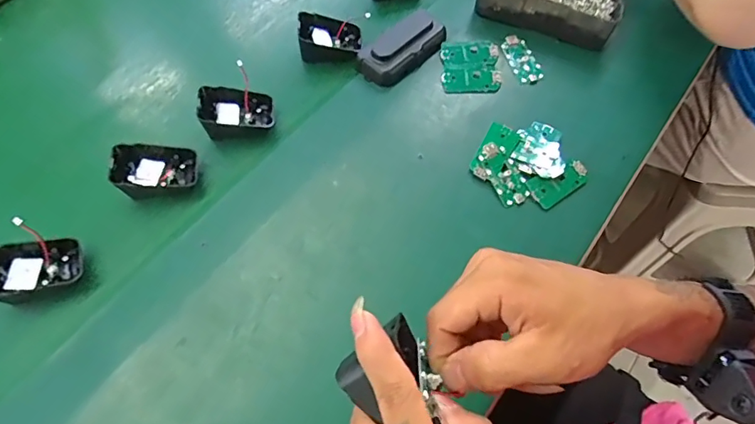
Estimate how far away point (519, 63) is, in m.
0.55
